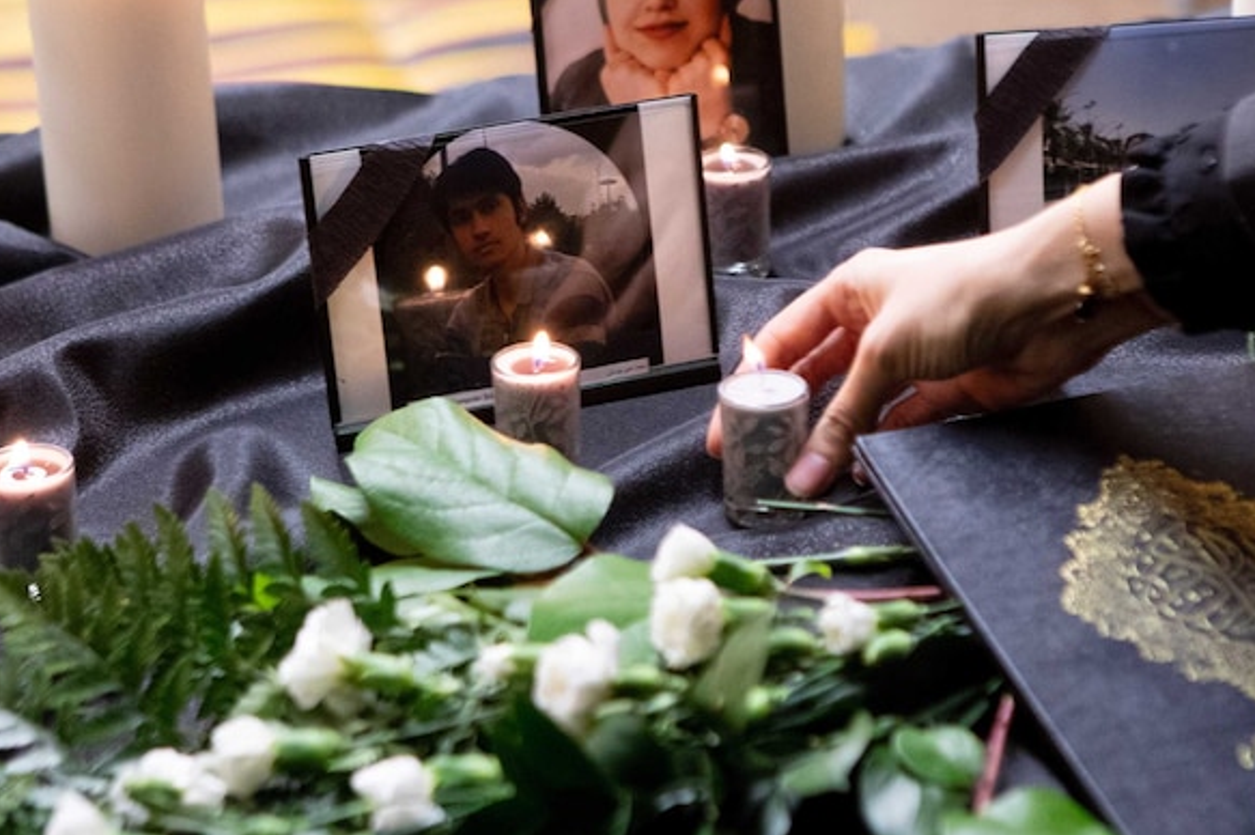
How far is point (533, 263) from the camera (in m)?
1.06
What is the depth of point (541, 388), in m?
1.01
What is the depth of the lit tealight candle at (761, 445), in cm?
97.5
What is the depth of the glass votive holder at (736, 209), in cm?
126.2
